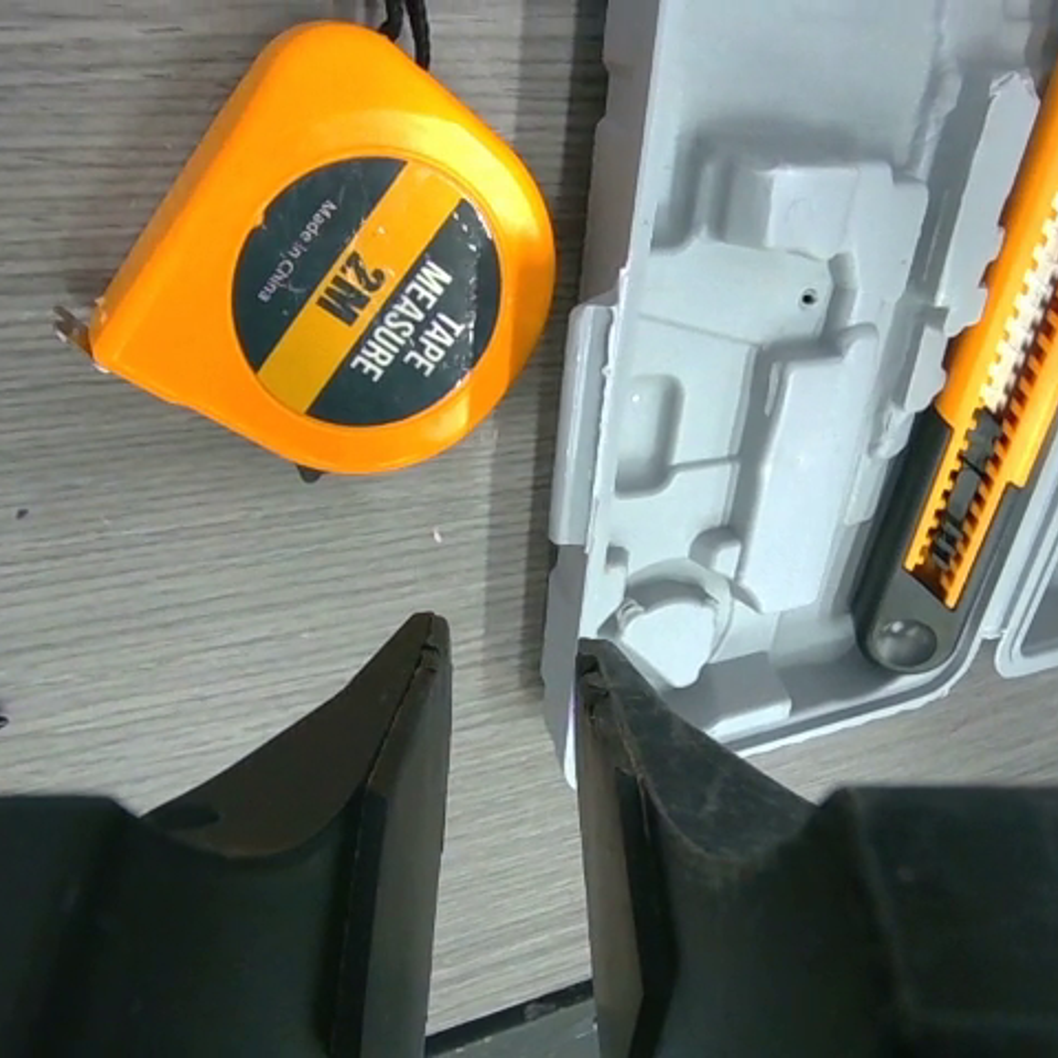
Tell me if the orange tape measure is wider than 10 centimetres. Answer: nope
